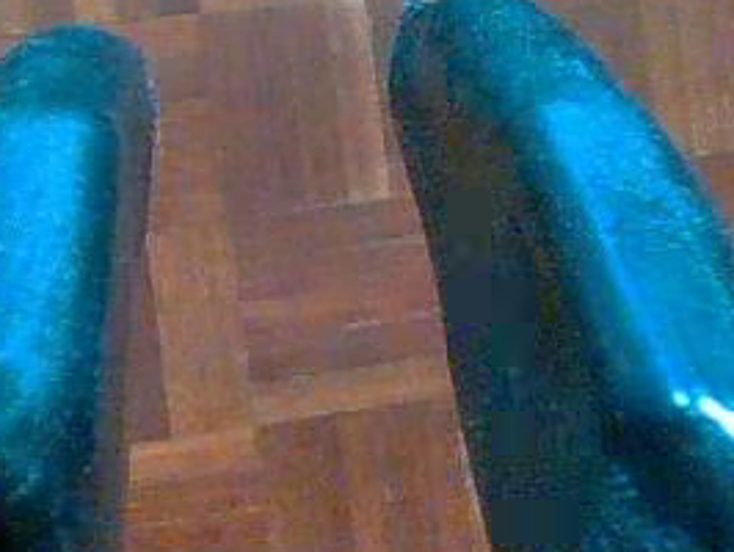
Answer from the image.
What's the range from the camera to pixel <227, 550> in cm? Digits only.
75.0
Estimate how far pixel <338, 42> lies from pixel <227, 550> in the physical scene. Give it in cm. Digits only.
34.0
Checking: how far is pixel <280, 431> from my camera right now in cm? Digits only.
74.7
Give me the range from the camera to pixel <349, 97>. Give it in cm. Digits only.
72.6
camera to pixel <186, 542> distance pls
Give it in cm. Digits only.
74.5
